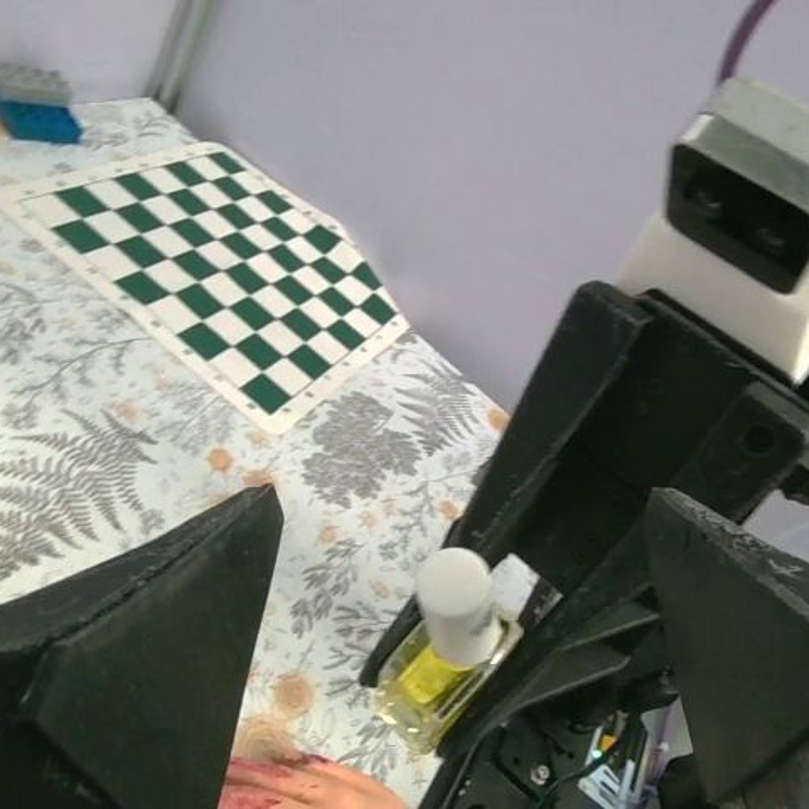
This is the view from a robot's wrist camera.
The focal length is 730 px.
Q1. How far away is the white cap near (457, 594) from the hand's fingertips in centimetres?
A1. 1.9

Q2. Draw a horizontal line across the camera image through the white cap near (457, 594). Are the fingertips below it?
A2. no

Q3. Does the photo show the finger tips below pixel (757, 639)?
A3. no

